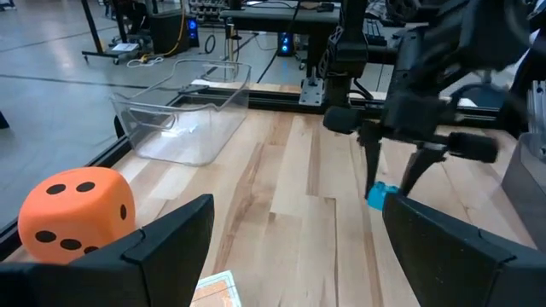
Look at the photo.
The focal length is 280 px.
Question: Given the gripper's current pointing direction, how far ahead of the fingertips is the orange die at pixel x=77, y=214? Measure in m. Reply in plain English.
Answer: The axial distance from the jaws to the orange die at pixel x=77, y=214 is 0.126 m.

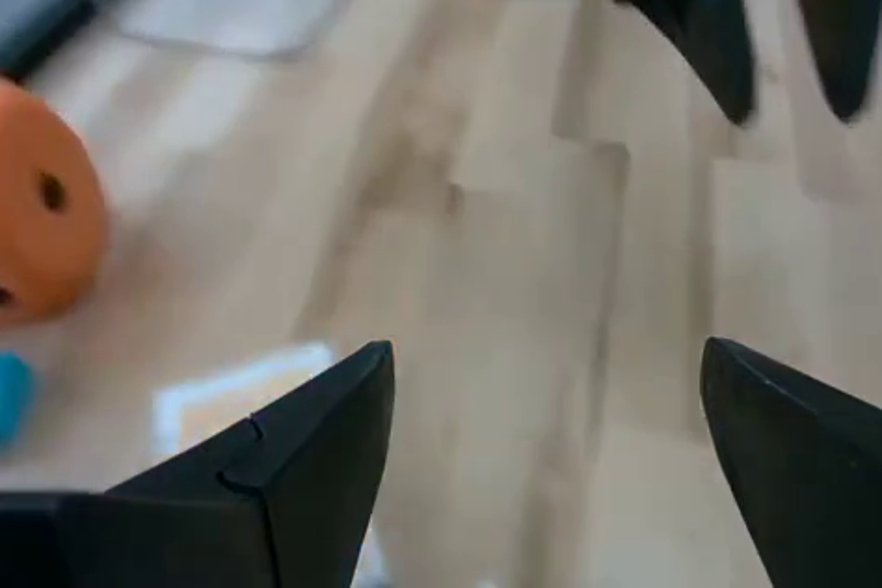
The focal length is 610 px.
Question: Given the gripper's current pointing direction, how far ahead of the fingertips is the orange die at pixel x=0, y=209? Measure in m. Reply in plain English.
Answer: The axial distance from the jaws to the orange die at pixel x=0, y=209 is 0.124 m.

